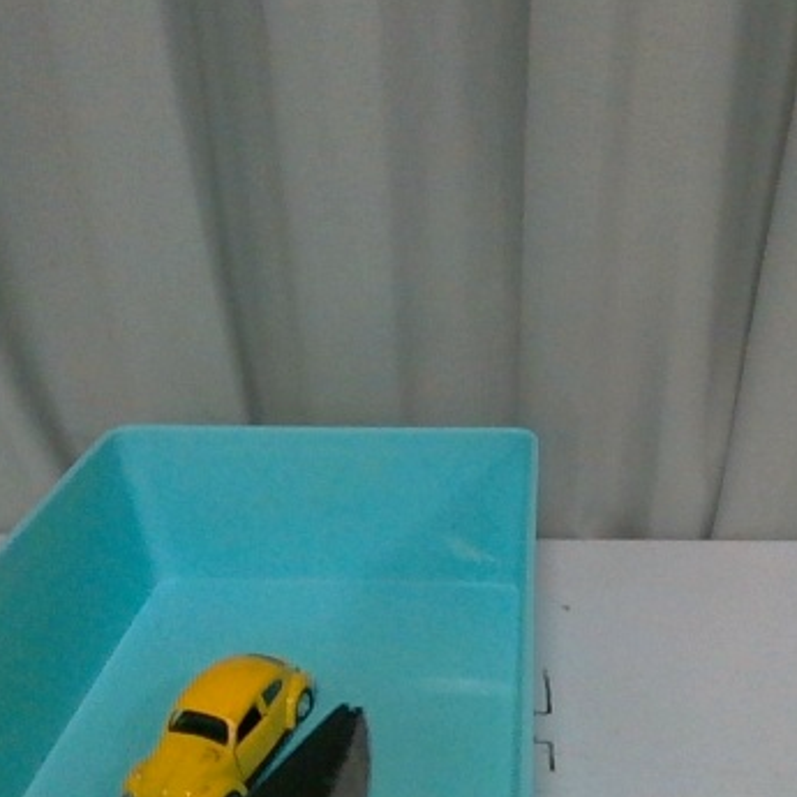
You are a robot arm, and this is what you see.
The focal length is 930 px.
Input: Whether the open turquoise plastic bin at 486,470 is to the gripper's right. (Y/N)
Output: N
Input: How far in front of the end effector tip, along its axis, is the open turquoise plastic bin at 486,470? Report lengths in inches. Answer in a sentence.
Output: Along the gripper's pointing direction, the open turquoise plastic bin at 486,470 lies ahead of the fingertips by 15.2 in.
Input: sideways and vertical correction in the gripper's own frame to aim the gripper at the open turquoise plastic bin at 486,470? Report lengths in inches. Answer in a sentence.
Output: To line the gripper up with the open turquoise plastic bin at 486,470 in its own frame, it should move 1.2 in left and 6.6 in down.
